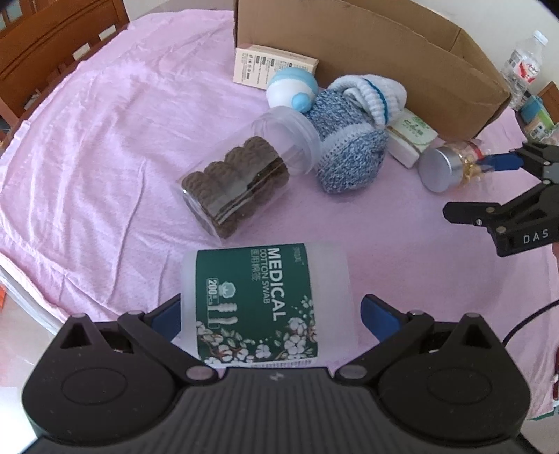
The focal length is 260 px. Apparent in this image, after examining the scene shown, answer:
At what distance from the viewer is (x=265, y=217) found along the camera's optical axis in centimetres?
18.0

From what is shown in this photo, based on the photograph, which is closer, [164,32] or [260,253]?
[260,253]

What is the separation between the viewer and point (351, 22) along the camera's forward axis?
6.49 inches

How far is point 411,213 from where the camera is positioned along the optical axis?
196mm

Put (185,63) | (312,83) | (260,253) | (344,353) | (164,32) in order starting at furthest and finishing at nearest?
(164,32), (185,63), (312,83), (260,253), (344,353)

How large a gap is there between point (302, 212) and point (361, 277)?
62 millimetres

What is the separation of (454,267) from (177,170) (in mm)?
239

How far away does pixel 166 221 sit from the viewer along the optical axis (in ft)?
0.558

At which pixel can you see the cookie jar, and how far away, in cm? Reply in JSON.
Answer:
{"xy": [244, 175], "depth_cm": 14.6}

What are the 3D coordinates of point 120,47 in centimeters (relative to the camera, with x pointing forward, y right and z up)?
(26.4, -24.0, 28.7)

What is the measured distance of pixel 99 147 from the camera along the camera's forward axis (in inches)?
7.41

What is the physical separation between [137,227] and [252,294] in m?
0.105

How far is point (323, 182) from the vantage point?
0.599 feet

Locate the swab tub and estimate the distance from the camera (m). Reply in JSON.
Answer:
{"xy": [265, 299], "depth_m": 0.117}

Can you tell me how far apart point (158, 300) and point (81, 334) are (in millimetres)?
76

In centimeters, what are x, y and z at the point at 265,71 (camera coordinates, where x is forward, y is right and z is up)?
(21.6, -1.1, 15.8)

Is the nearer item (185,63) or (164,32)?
(185,63)

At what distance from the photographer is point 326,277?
12.4cm

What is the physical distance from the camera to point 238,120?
215 millimetres
